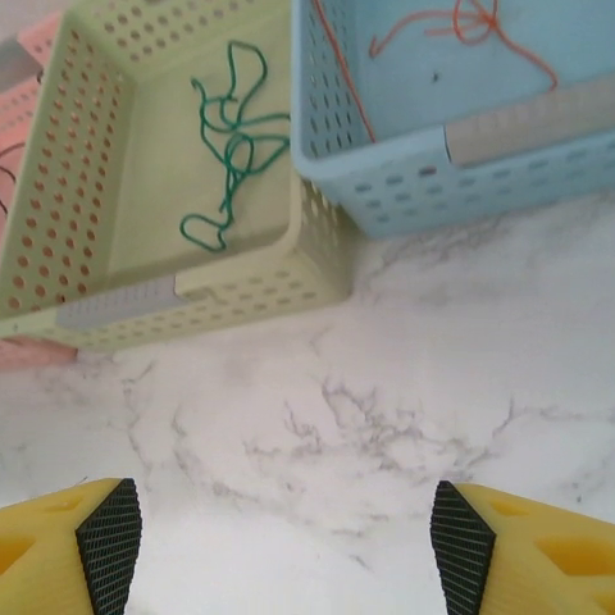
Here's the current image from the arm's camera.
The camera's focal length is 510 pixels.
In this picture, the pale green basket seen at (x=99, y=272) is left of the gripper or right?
left
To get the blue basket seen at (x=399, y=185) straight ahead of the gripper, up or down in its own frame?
up
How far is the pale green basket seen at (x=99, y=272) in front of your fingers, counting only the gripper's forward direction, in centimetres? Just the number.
28.4
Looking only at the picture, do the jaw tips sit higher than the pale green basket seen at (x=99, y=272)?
no
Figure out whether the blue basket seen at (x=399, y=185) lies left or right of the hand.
right
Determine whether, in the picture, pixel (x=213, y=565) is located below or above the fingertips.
below
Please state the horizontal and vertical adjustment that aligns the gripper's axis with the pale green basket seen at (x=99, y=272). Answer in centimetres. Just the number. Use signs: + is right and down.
[-14.1, 6.6]
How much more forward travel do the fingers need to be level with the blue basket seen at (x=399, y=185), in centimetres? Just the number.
15.7
